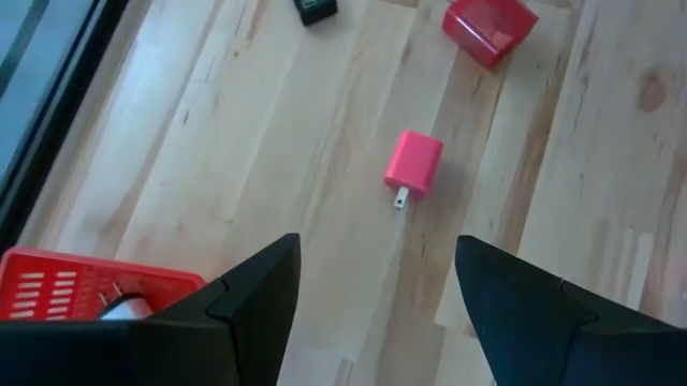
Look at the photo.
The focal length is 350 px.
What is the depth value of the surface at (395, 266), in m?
0.271
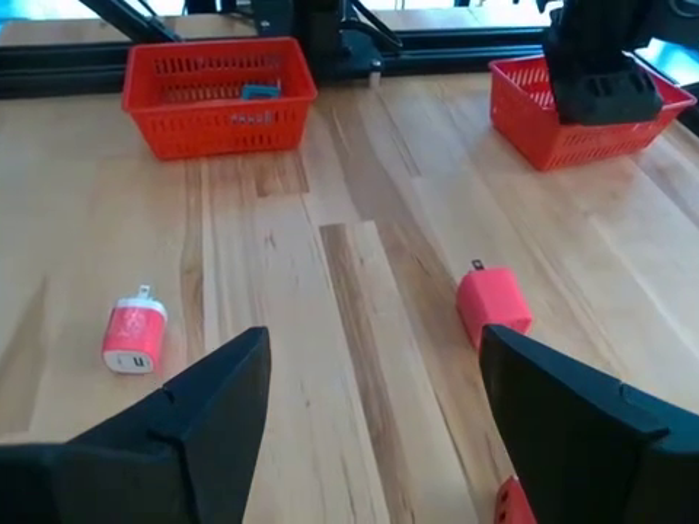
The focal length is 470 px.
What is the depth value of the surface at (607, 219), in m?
0.398
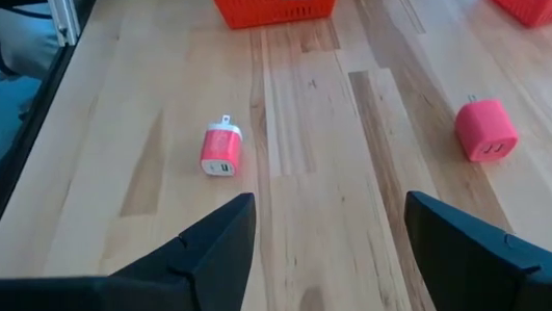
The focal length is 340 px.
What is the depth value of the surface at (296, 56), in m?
0.371
